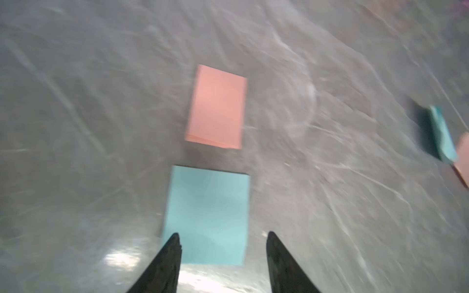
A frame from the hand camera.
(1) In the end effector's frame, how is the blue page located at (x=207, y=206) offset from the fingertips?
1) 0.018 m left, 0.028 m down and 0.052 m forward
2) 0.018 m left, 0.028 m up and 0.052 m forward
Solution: 1
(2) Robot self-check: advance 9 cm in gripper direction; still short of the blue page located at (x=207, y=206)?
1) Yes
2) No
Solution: 2
